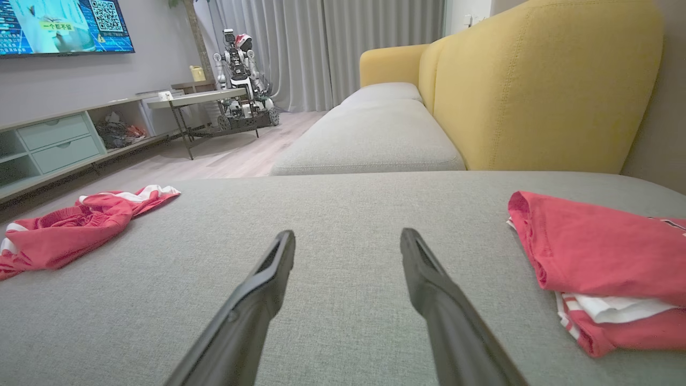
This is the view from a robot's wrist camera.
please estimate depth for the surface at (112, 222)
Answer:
About 38.6 cm
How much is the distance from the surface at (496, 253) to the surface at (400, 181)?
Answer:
About 21.9 cm
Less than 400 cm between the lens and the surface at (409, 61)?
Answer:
Yes
